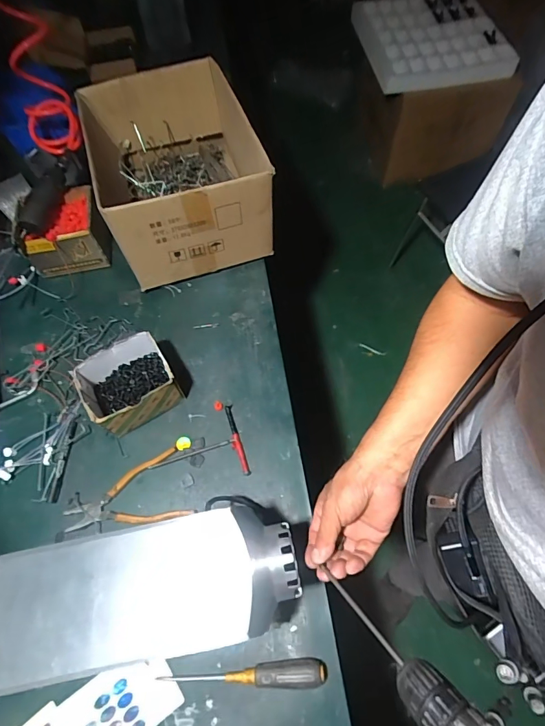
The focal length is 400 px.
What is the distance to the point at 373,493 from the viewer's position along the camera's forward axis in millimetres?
439

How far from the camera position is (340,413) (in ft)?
5.187

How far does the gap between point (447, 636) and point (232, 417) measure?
38.32 inches

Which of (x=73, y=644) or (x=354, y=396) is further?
(x=354, y=396)

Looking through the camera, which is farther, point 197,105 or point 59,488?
point 197,105

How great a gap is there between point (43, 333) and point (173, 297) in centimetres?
26.7

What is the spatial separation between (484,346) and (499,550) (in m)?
0.189

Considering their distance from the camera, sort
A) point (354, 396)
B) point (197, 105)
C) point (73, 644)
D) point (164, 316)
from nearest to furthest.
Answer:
point (73, 644)
point (164, 316)
point (197, 105)
point (354, 396)

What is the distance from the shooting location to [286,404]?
712 mm

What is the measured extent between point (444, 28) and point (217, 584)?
213.1 cm

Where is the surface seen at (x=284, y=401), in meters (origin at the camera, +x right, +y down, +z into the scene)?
(0.022, 0.069, 0.714)

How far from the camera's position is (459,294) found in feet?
1.312

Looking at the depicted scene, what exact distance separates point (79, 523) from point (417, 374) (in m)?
0.564

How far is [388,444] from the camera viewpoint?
43.6 cm

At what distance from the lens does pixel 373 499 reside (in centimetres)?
44.2

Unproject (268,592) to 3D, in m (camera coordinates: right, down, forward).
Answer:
(-0.005, 0.258, 0.445)

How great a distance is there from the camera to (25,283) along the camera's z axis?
845mm

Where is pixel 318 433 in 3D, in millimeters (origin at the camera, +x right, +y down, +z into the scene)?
(184, 280, 1578)

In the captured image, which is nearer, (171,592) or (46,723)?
(171,592)

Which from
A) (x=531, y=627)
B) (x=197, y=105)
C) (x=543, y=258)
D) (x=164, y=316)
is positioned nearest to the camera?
(x=543, y=258)

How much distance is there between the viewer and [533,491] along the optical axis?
0.981 ft

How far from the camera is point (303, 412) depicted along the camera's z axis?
156.0cm

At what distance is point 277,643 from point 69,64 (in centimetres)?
147.1
